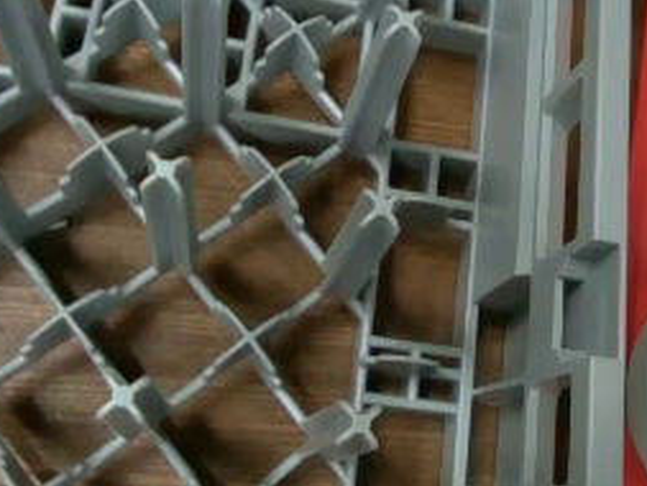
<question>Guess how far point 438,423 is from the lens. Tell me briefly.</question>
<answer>The range from the camera to point 438,423 is 28.0 centimetres.</answer>
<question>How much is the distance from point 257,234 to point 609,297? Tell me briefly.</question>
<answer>From point 257,234 to point 609,297 it is 13.2 centimetres.</answer>
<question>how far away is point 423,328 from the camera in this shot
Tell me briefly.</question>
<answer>In camera coordinates, point 423,328 has a depth of 28.9 centimetres.</answer>
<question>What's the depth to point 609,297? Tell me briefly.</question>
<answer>The distance from the camera to point 609,297 is 20.1 centimetres.</answer>
